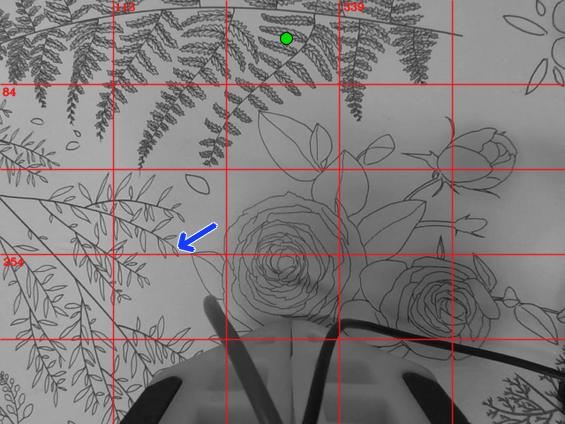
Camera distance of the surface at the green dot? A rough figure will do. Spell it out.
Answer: ten centimetres
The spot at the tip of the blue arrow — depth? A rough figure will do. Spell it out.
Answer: ten centimetres
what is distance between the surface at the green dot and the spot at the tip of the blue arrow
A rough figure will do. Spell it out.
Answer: seven centimetres
